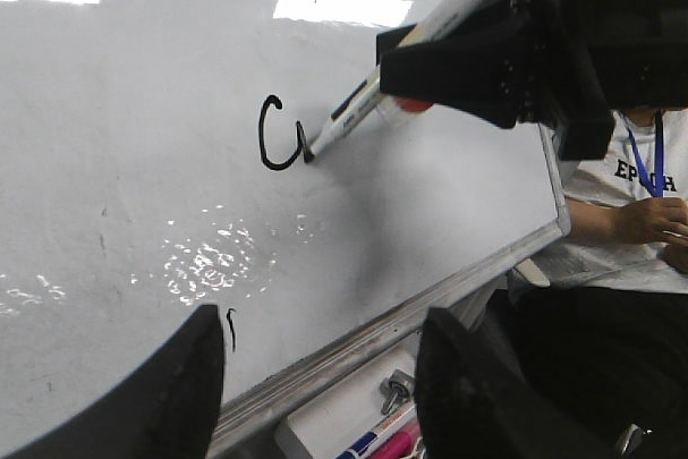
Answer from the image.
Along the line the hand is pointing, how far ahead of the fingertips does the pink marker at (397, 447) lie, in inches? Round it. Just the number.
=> 11
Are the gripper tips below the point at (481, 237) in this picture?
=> yes
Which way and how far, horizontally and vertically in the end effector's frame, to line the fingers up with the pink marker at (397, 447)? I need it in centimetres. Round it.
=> 6 to the right, 30 down
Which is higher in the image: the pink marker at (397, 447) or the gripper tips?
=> the gripper tips
